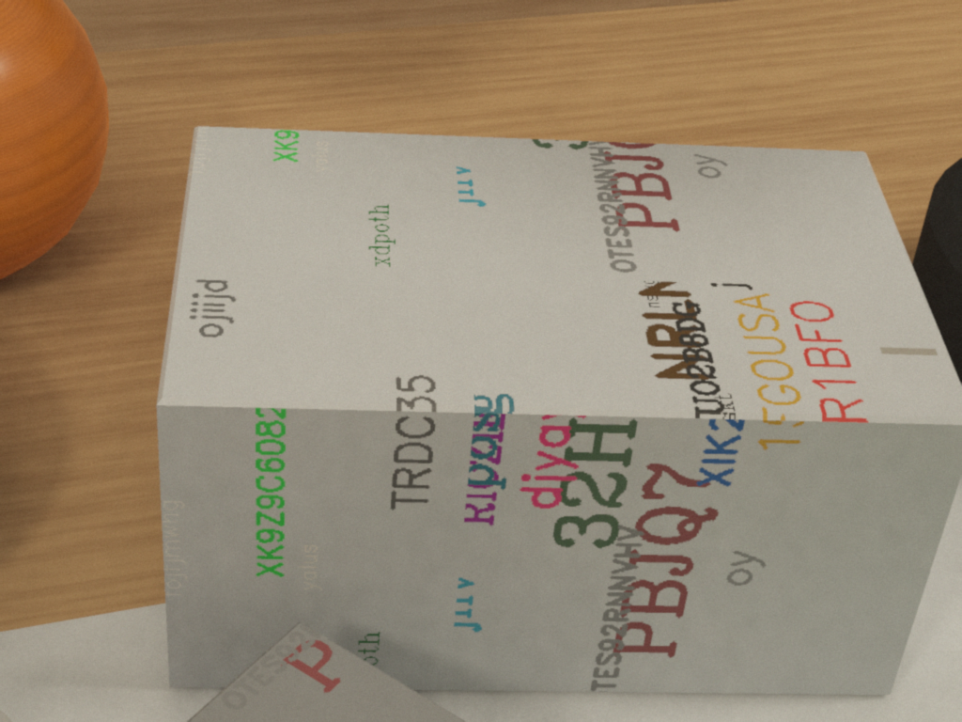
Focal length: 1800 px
Compute the depth of the box near [550, 414] in camera coordinates. Answer in a sentence.
In this image, the depth of the box near [550, 414] is roughly 0.274 metres.

What is the depth value of pixel [163, 720]? Answer in a sentence.
Pixel [163, 720] sits 0.303 metres from the camera.

Which object has the greater depth, pixel [811, 571] or pixel [710, 22]? Answer in a sentence.
Comparing how far pixel [811, 571] and pixel [710, 22] are from the camera, the farther is pixel [710, 22].

Can you tell me whether pixel [58, 491] or pixel [241, 521] is closer to the camera? Answer in a sentence.
Weighing pixel [58, 491] against pixel [241, 521] for camera distance, the nearer is pixel [241, 521].

Camera distance of pixel [692, 398]? Answer in a sentence.
The camera depth at pixel [692, 398] is 0.279 metres.

For this image, is pixel [216, 651] less than 0.1 metres away from the camera? Answer yes or no.
no

